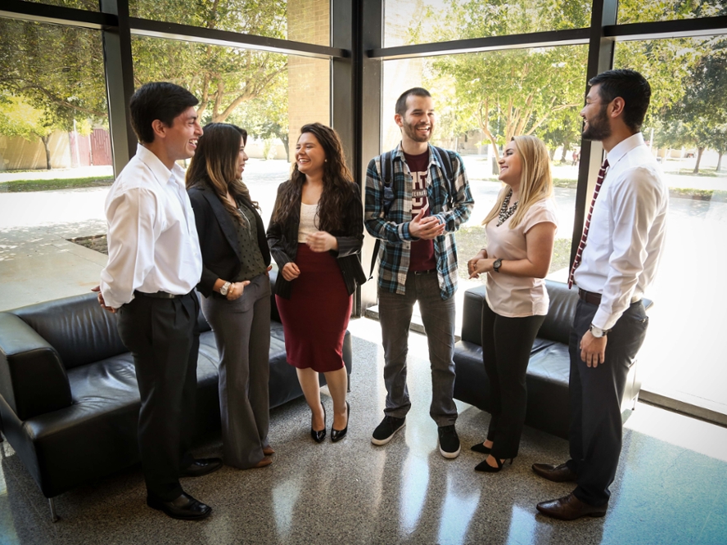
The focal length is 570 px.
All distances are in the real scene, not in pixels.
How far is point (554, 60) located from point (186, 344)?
3.21m

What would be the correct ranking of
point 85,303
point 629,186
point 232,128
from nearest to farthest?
point 629,186, point 232,128, point 85,303

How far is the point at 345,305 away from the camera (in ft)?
10.5

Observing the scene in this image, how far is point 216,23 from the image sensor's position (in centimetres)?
430

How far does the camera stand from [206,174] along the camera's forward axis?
2802 mm

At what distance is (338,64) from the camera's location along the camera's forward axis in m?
5.18

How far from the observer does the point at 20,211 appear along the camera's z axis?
3.59 m

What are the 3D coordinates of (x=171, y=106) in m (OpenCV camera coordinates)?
(-0.80, -0.69, 2.40)

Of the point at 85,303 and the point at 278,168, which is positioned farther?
the point at 278,168

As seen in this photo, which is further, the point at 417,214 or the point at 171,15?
the point at 171,15

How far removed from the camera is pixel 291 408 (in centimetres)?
381

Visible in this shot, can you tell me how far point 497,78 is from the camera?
4424 millimetres

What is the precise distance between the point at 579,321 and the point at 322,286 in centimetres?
132

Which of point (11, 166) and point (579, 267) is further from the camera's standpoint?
point (11, 166)

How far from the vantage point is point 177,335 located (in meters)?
2.49

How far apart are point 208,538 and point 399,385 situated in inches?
52.1

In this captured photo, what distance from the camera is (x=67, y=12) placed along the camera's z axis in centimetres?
343

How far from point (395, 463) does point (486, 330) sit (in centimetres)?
91

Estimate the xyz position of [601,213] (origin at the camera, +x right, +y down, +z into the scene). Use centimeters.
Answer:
(101, -25, 242)

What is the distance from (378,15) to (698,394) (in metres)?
3.95

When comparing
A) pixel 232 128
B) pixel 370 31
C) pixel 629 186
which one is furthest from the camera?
pixel 370 31

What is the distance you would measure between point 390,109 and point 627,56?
2.20m

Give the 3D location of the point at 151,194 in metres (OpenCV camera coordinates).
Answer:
(-0.85, -0.31, 2.30)
